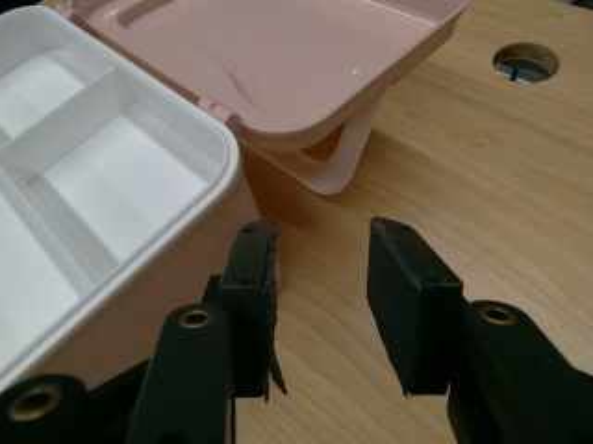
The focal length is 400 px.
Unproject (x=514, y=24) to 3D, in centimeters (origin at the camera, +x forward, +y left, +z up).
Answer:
(36.1, -19.4, 17.6)

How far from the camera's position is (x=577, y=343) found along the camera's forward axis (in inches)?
8.91

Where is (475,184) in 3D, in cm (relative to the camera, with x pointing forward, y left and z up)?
(28.7, -12.6, 2.7)

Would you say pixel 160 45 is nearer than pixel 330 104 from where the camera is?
No

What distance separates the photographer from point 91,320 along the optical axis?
0.137m

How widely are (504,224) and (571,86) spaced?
0.143 metres

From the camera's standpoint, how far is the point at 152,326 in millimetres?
171

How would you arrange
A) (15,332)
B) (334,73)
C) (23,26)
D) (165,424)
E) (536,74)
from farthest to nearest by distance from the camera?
(536,74)
(23,26)
(334,73)
(15,332)
(165,424)

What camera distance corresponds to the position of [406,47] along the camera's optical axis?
20.1 centimetres

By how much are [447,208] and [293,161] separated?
0.111 metres

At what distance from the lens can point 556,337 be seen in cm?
22.9

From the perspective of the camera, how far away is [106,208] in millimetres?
190

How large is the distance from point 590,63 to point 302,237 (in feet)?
0.896

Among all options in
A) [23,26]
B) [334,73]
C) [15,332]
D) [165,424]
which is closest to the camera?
[165,424]

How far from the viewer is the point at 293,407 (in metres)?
0.230

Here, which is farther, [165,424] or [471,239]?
[471,239]

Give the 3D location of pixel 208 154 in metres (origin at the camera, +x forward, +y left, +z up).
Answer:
(0.191, 0.042, 0.032)

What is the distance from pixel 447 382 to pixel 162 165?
0.164 m

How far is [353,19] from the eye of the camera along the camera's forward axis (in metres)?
0.255

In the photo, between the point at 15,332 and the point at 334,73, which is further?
the point at 334,73

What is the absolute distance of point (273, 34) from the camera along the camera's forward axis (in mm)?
257

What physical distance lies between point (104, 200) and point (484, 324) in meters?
0.178

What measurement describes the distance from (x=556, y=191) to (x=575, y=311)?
0.084 meters
